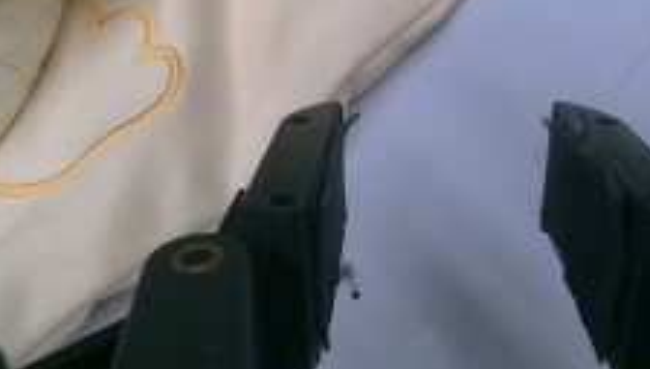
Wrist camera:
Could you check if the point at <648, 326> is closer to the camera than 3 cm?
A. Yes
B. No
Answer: B
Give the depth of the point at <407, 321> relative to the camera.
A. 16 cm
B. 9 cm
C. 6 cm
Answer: A
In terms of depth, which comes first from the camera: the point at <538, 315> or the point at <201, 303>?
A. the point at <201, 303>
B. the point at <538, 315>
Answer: A
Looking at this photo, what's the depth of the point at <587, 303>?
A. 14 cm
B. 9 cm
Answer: B
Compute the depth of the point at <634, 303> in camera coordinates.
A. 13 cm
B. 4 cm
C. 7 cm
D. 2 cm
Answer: C
